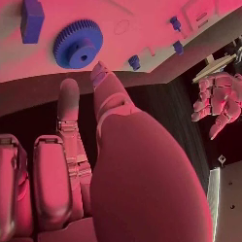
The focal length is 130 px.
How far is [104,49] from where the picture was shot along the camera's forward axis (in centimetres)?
18.4

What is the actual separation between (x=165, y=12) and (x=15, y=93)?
0.785 feet

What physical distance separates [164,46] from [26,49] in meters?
0.27

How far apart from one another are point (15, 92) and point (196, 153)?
2307 mm

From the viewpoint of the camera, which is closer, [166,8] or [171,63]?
[166,8]

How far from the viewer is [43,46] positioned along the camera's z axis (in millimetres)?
116

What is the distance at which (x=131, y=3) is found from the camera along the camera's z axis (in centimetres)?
12.8

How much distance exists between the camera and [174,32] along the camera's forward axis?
0.762 feet

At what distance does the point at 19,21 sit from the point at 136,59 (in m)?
0.21

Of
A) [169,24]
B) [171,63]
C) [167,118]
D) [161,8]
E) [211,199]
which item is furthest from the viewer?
[211,199]

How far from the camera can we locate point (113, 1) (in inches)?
4.52

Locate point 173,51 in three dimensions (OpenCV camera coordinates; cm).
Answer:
(14.1, -15.0, 32.1)

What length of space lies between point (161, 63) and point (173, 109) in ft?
4.24

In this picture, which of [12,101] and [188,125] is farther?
[188,125]

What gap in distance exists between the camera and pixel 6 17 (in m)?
0.07

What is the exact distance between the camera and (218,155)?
2.70 meters

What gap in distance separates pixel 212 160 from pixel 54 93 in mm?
3562

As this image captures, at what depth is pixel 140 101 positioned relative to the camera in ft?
3.24

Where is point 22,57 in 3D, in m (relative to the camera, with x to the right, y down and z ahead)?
(-0.101, -0.058, 0.109)

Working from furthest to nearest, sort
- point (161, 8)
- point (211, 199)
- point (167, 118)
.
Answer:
point (211, 199) > point (167, 118) > point (161, 8)

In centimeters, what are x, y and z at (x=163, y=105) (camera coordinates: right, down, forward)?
(44.7, -13.5, 133.9)

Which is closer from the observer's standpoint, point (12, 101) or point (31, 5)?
point (31, 5)

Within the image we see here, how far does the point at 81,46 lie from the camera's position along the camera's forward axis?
0.12m
